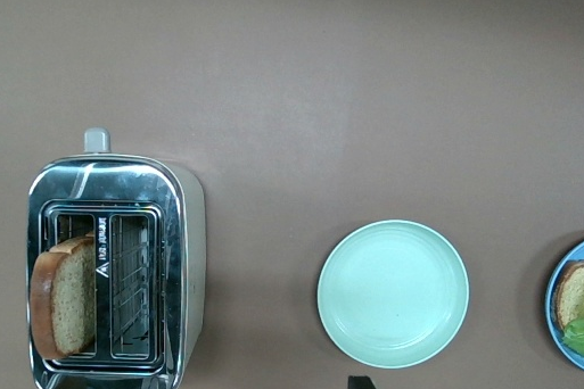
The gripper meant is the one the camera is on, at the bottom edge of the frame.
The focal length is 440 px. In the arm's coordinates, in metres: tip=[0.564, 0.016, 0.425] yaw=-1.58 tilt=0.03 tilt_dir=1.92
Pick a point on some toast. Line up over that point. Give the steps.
Toast: pixel (63, 301)
Going straight down, the gripper lands at: (249, 233)
Gap right in the picture ≈ -0.160 m
Gap up in the picture ≈ -0.029 m
Picture right, in the arm's axes = (cos(yaw), sin(yaw)) = (cos(-1.58), sin(-1.58)) = (-0.009, -1.000)
Picture up, in the arm's axes = (-sin(yaw), cos(yaw)) = (1.000, -0.009)
Move = gap right × picture right + gap up × picture up = -0.160 × (-0.009, -1.000) + (-0.029) × (1.000, -0.009) = (-0.028, 0.160) m
Goal = tip + move = (0.564, 0.016) + (-0.028, 0.160) = (0.536, 0.176) m
Length of the move = √((-0.028)² + 0.160²) = 0.162 m
Lined up already (within 0.02 m)? 0.162 ≥ 0.02, so no
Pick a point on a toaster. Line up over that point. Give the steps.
Toaster: pixel (141, 207)
Going straight down, the gripper lands at: (249, 233)
Gap right in the picture ≈ -0.093 m
Gap up in the picture ≈ 0.051 m
Picture right, in the arm's axes = (cos(yaw), sin(yaw)) = (cos(-1.58), sin(-1.58)) = (-0.009, -1.000)
Picture up, in the arm's axes = (-sin(yaw), cos(yaw)) = (1.000, -0.009)
Move = gap right × picture right + gap up × picture up = -0.093 × (-0.009, -1.000) + 0.051 × (1.000, -0.009) = (0.052, 0.093) m
Goal = tip + move = (0.564, 0.016) + (0.052, 0.093) = (0.616, 0.109) m
Length of the move = √(0.052² + 0.093²) = 0.107 m
Lined up already (within 0.02 m)? 0.107 ≥ 0.02, so no
